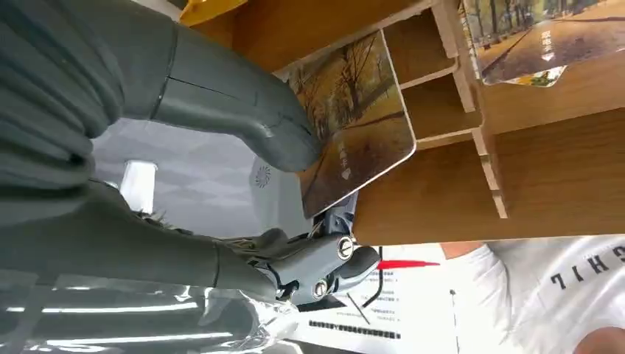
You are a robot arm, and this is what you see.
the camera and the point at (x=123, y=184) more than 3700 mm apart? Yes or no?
No.
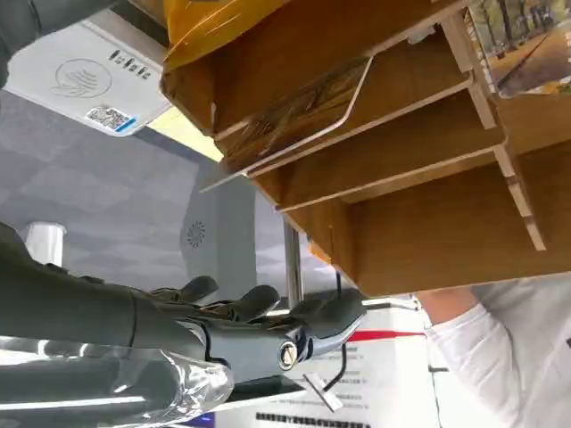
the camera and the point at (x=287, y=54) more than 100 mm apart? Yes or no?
Yes.
